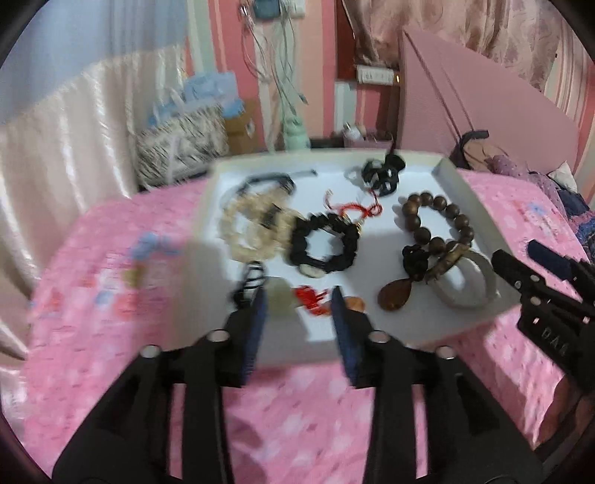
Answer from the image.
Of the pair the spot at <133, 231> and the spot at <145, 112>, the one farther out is the spot at <145, 112>.
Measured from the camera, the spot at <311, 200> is 0.265 m away.
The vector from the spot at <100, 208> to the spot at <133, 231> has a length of 0.145 m.
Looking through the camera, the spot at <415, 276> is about 0.188 m away.
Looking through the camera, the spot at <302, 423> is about 0.124 m away.
